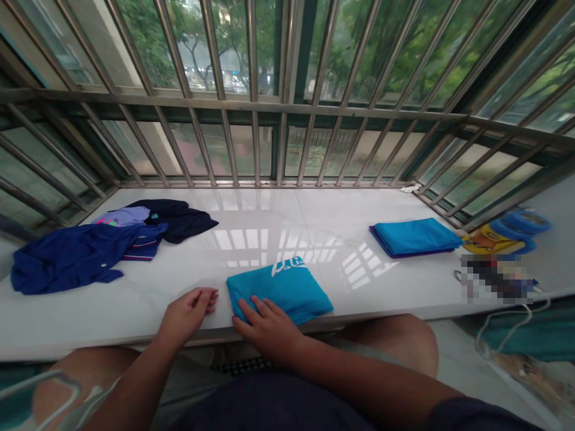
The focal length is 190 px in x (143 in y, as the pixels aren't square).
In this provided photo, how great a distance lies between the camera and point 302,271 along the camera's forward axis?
532mm

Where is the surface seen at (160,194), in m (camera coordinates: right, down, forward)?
(-0.545, -0.118, 0.798)

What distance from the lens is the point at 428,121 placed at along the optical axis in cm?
71.4

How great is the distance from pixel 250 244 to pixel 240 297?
994 mm

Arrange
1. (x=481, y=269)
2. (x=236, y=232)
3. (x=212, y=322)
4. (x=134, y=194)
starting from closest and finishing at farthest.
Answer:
(x=212, y=322)
(x=481, y=269)
(x=134, y=194)
(x=236, y=232)

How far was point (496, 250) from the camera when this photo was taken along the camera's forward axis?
60.7 centimetres

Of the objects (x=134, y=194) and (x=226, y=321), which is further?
(x=134, y=194)

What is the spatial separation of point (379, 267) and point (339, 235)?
1.681 ft

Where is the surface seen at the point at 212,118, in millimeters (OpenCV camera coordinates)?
(-284, -483, 683)

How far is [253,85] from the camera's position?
529 mm

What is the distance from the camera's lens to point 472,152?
0.73 meters

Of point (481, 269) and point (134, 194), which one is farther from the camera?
point (134, 194)

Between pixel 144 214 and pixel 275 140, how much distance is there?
609 mm

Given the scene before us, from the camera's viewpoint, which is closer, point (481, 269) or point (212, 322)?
point (212, 322)

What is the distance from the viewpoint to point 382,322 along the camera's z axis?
635 mm

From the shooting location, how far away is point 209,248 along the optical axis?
1368 millimetres

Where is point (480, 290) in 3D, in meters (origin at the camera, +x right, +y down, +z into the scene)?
(0.630, 0.322, 0.614)

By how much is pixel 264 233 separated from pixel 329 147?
2.934ft

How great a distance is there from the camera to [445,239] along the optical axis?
60.9 cm

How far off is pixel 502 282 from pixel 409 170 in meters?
0.71

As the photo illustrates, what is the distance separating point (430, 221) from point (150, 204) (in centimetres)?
102.7

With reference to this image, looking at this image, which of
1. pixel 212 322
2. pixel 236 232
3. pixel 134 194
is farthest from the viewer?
pixel 236 232

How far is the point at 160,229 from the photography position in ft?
1.93
